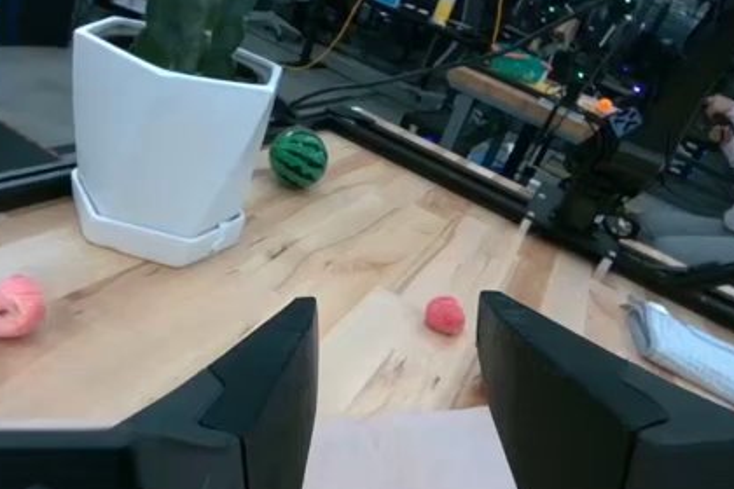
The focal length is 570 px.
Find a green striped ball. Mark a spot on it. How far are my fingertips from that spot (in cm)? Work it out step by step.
Where the fingertips would meet: pixel (395, 318), depth ≈ 11.0 cm
Green striped ball: pixel (296, 154), depth ≈ 57.7 cm
Ahead = object depth - fingertip depth = 57.7 - 11.0 = 46.7 cm
Right of the fingertips ≈ -5.8 cm
Down from the fingertips ≈ -8.6 cm
Distance = √(ahead² + right² + down²) = √(46.7² + (-5.8)² + (-8.6)²) = 47.8 cm
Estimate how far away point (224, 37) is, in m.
0.381
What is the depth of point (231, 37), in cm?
38.5
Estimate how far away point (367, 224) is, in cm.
58.4
